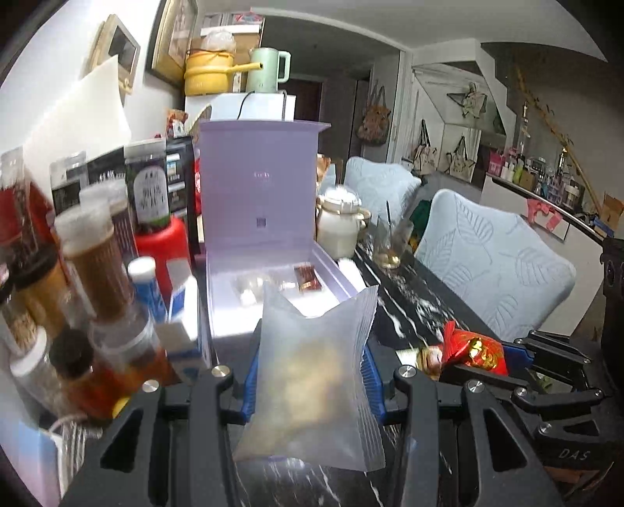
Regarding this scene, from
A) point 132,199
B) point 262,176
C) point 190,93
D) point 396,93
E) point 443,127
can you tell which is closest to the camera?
point 132,199

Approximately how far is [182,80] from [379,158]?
6.350 feet

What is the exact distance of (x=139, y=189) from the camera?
0.732 ft

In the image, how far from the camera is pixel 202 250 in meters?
0.45

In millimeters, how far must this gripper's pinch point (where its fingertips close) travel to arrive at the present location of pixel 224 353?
199

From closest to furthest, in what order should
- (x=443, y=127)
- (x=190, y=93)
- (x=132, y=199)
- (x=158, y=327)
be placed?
(x=158, y=327)
(x=132, y=199)
(x=190, y=93)
(x=443, y=127)

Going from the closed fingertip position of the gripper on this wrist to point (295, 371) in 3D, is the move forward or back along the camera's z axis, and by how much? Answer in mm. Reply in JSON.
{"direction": "back", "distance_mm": 38}

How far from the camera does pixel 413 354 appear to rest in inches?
12.48

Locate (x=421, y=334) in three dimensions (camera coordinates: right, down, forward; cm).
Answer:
(18.9, 12.1, 36.7)

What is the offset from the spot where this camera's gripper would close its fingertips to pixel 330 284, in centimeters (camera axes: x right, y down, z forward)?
(3.8, 0.3, 31.5)

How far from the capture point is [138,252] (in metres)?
0.25

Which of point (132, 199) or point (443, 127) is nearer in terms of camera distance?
point (132, 199)

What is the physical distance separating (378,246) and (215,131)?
1.390ft

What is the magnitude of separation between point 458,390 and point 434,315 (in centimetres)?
39.4

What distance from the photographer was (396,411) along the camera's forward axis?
0.210 ft

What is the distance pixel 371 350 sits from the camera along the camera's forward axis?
95 mm

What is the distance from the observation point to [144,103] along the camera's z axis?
1.670ft

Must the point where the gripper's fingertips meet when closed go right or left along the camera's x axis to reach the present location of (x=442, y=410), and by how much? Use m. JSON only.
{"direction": "right", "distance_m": 0.046}

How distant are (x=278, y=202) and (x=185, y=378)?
13.47 inches

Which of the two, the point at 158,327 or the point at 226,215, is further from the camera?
the point at 226,215

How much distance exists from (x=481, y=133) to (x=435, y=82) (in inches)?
36.70

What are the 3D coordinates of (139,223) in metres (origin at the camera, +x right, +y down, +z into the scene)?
(-0.217, -0.051, 0.243)

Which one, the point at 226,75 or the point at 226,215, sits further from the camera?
the point at 226,75

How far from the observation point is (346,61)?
212.5 centimetres

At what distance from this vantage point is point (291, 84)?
10.041ft

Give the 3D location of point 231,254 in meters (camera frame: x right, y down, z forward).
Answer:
(-0.154, -0.018, 0.450)

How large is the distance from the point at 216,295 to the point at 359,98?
10.823 feet
